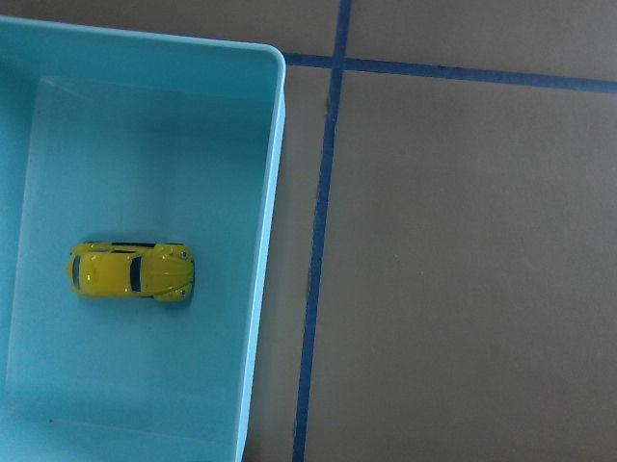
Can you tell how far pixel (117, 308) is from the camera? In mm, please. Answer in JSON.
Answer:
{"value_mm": 385}
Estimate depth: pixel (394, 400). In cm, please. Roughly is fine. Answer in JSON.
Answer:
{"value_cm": 39}
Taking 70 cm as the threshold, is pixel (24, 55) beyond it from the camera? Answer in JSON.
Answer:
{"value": false}
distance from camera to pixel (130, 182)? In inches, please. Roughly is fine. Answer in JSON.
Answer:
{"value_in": 15}
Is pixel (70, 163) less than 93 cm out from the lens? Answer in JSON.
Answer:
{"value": true}
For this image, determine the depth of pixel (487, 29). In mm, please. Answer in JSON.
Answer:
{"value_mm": 377}
